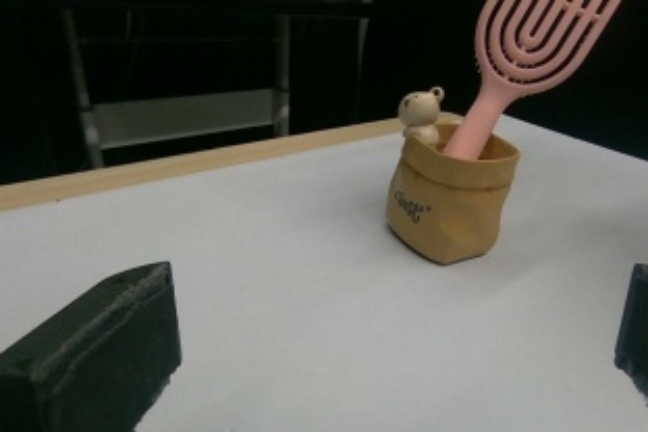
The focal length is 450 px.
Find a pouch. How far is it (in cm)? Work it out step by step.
Location: (447, 192)
Opposite edges: (393, 180), (502, 208)
Span in the image = sqrt((502 - 393)^2 + (208 - 180)^2) = 113 px
Real span ≈ 7.6 cm
Distance = focal length * real span / span in the image = 450 * 7.6 / 113 = 30.3 cm
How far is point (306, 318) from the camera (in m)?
0.25
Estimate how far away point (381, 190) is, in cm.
40.8
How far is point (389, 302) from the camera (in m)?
0.27
